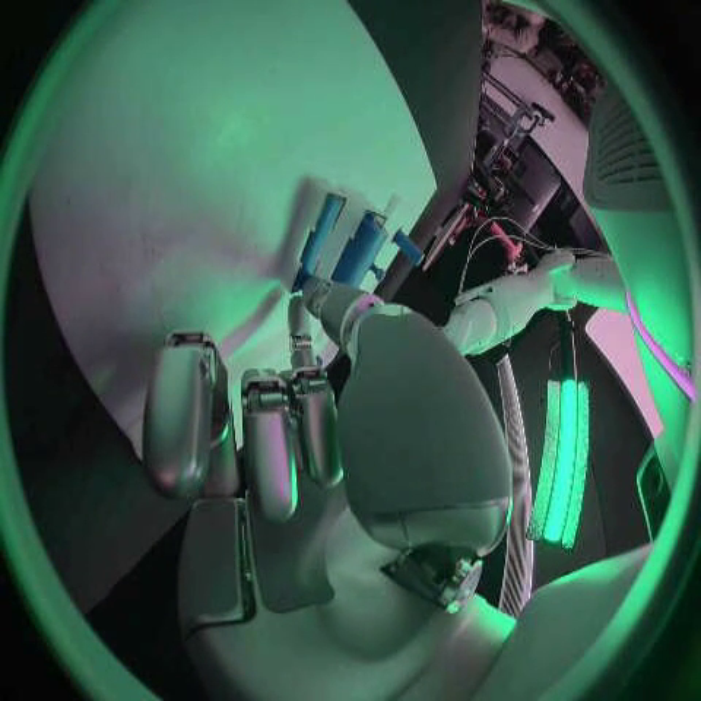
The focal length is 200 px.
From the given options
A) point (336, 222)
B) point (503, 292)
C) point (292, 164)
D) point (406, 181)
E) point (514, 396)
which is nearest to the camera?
point (292, 164)

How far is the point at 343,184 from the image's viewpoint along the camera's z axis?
11.0 centimetres

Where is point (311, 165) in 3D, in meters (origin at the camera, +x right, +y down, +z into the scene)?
(-0.017, -0.075, 0.083)

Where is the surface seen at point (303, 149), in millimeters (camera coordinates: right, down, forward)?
(-20, -75, 72)

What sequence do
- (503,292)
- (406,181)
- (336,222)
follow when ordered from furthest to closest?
(503,292) > (406,181) > (336,222)

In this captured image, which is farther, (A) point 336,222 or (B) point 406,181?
(B) point 406,181

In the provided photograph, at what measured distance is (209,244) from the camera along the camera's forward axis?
0.221 ft

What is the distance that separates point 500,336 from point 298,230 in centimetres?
44.1

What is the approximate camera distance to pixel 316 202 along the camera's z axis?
94 millimetres

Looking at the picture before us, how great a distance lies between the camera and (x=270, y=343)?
16.7cm

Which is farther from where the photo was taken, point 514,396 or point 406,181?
point 514,396

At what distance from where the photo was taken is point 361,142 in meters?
0.093

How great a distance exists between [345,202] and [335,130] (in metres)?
0.034

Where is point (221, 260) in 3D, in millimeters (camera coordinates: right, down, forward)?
(-58, -33, 78)

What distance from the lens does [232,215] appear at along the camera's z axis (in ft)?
0.225

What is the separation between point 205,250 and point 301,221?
0.058m

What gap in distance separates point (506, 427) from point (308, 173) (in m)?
2.796

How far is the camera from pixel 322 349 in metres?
0.329

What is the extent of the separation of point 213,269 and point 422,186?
25.6 centimetres

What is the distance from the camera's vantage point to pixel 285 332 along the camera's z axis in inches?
6.98

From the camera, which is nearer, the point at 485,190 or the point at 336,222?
the point at 336,222

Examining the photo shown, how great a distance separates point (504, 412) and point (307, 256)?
293.0cm

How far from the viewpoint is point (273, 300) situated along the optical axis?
0.438 ft
